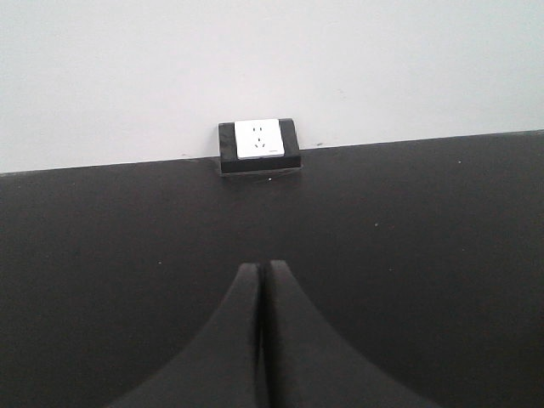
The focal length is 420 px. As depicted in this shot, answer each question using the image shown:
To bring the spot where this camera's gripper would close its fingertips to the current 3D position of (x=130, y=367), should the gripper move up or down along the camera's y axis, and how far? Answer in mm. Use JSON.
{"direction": "down", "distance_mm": 137}

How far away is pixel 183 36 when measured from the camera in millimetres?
728

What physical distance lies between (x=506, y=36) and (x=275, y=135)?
0.474 metres

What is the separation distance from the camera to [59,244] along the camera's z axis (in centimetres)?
57.3

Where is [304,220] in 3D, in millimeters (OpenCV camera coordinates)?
(59, 51, 602)

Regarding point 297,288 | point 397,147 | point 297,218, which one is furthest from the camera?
point 397,147

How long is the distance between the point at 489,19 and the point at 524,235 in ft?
1.454

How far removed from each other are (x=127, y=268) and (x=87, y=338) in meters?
0.113

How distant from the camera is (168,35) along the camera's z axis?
2.373ft

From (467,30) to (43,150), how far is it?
2.689 feet

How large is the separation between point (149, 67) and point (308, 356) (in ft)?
2.441

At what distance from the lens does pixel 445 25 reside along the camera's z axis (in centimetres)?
77.3

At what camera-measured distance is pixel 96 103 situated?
0.762m

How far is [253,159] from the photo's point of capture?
752mm

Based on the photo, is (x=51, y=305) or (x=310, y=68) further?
(x=310, y=68)

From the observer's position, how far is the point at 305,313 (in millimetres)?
88

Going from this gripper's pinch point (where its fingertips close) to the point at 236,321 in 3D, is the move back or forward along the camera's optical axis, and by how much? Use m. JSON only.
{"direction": "back", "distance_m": 0.037}

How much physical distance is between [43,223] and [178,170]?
9.63 inches

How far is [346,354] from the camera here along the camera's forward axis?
7.3 centimetres

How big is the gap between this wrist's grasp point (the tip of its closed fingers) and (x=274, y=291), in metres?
0.024

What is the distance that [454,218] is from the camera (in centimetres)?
59.0

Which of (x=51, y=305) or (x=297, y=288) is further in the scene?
(x=51, y=305)

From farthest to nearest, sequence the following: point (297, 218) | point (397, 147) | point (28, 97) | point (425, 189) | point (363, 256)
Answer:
point (397, 147) > point (28, 97) > point (425, 189) > point (297, 218) > point (363, 256)

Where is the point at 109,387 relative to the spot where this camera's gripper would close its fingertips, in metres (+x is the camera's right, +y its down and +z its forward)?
(-0.134, 0.146, 0.245)

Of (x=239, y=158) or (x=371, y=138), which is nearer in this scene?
(x=239, y=158)

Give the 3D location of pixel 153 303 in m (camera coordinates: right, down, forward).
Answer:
(-0.120, 0.130, 0.458)

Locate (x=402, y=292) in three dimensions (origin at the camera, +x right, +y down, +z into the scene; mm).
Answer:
(150, 117, 457)
